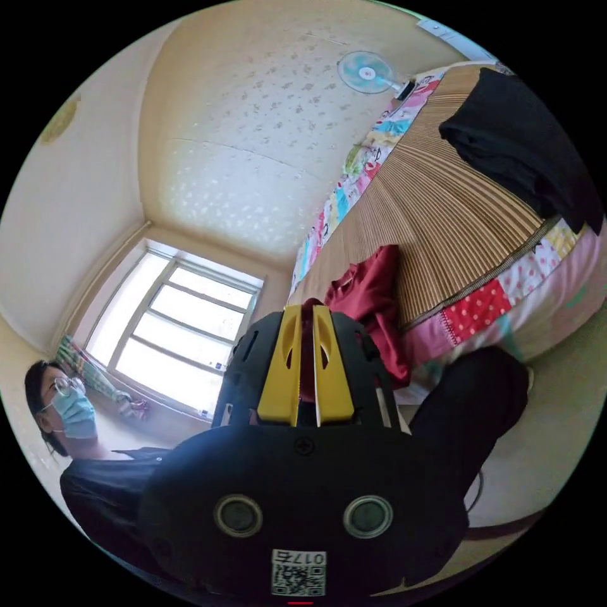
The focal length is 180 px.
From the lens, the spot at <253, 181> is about 4.5 feet away.
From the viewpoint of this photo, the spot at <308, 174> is 4.1 feet away.
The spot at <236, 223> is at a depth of 5.9 feet.
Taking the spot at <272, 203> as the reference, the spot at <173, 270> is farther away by 1.4 feet.
